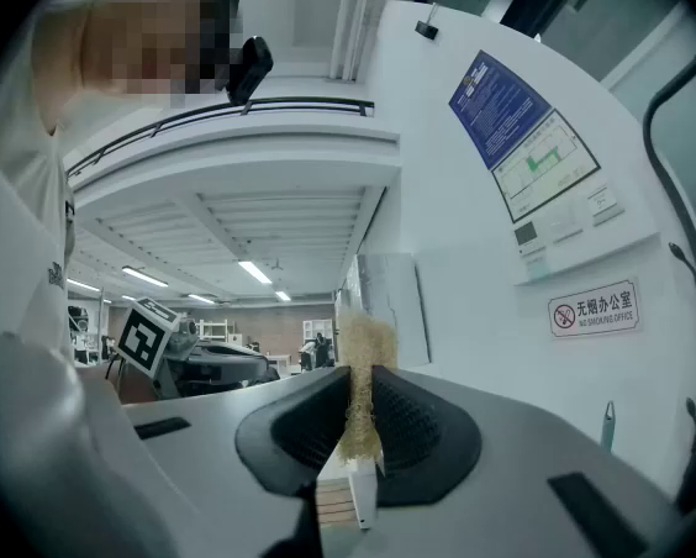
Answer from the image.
**Can you tell me whether the surface at column 501, row 262 or the sponge @ column 364, row 362 is closer to the camera?**
The sponge @ column 364, row 362

**The surface at column 230, row 138 is how far from the camera?**
~111.9 cm

**Distance of the sponge @ column 364, row 362 relative to the surface at column 522, row 184?**
~65.5 cm

**How far does the surface at column 252, row 246 lie from the point of view of this shot?**
~278.3 cm

**What's the depth to the surface at column 442, row 332?**
~87.0 cm

**What is the Euclidean distance between the surface at column 230, row 138 and the surface at column 442, row 332?**
~197.4 cm

**Which is at a greater distance from the camera, the surface at column 325, row 170 or the surface at column 522, row 184?**
The surface at column 325, row 170

**Please compute the straight-line distance between the surface at column 501, row 262 and the surface at column 268, row 299.**
~602.0 cm

